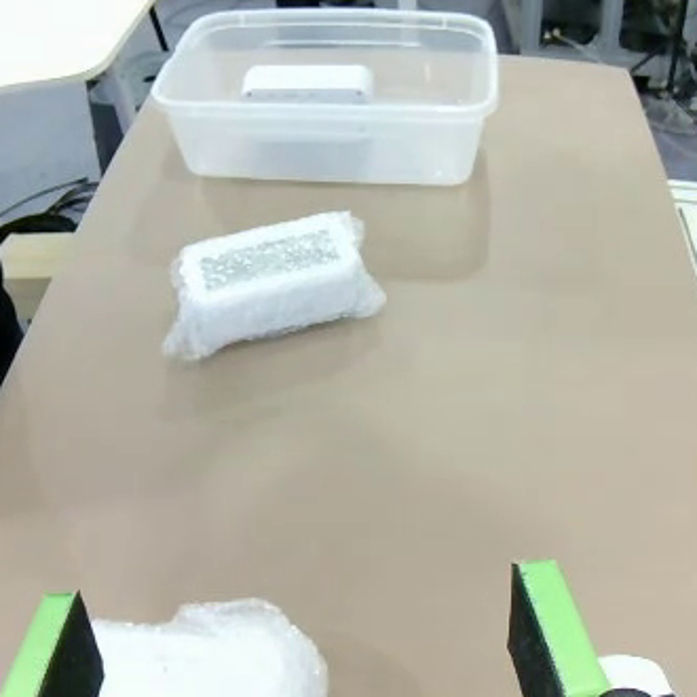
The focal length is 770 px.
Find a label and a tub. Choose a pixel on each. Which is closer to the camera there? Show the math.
Label: pixel (265, 256), depth ≈ 60.7 cm
Tub: pixel (324, 140), depth ≈ 69.4 cm
Depths: 60.7 < 69.4
Closer: label
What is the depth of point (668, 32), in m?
2.231
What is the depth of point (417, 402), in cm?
57.2
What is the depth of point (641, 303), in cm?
61.7
